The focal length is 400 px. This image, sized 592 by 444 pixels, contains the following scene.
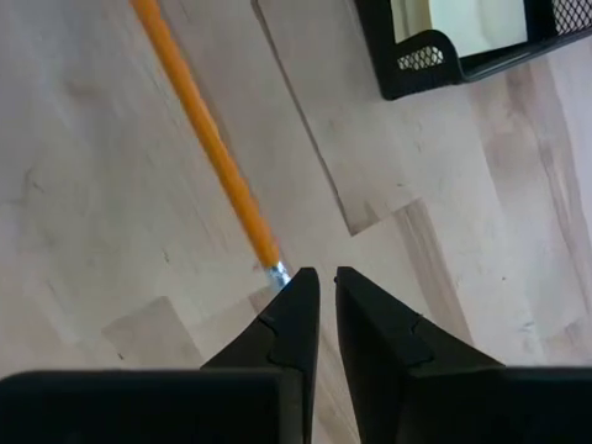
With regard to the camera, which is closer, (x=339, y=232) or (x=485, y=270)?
(x=339, y=232)

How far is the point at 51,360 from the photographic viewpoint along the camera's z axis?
0.525ft

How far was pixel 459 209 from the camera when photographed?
212 millimetres

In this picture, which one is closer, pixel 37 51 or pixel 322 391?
pixel 37 51

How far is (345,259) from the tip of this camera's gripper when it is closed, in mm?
87

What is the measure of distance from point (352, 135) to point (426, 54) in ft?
0.152

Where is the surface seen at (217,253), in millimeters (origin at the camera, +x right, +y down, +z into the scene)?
(-34, 14, 175)

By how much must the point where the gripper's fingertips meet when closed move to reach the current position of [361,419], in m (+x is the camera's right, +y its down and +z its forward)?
(0.003, 0.023, -0.027)

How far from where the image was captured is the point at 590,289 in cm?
25.2

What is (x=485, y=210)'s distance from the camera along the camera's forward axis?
0.217 m

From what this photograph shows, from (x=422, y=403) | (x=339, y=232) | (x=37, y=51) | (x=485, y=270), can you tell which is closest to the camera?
(x=422, y=403)

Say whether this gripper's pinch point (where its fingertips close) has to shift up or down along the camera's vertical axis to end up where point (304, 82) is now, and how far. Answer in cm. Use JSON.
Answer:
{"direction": "up", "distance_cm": 7.9}

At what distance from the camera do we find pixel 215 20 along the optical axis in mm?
160

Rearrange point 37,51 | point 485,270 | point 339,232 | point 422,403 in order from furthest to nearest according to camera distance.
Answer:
point 485,270, point 339,232, point 37,51, point 422,403

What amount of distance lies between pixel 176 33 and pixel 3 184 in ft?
0.281

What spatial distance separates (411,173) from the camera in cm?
19.9

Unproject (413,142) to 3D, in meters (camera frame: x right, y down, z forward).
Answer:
(0.058, -0.039, 0.197)

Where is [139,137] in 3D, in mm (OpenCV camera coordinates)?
(-61, -33, 158)

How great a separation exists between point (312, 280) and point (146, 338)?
107 millimetres

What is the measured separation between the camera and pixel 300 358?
0.061 m

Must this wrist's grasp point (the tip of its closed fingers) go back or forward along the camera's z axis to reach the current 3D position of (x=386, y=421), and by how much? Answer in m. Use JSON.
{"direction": "back", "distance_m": 0.041}

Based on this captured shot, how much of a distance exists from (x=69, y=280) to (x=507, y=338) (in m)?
0.233

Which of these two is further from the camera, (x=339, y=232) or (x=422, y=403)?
(x=339, y=232)

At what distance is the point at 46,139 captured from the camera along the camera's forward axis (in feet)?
0.486

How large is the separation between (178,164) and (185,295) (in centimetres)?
5.6

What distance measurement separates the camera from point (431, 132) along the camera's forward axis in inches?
7.84

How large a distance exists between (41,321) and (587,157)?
29.4 cm
